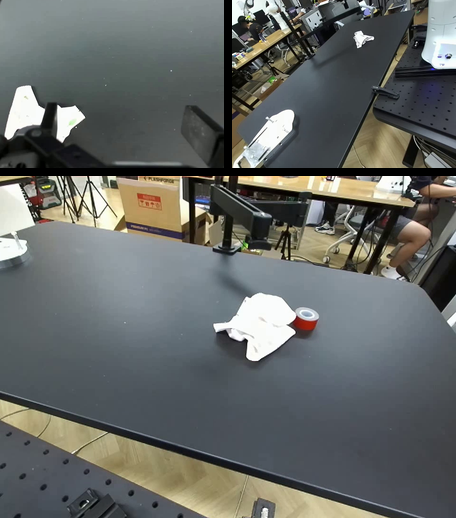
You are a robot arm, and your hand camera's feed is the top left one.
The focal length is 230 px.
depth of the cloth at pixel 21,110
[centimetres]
42.0 cm.
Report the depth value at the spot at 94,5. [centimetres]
40.8 cm.
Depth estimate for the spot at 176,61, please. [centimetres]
44.7 cm.
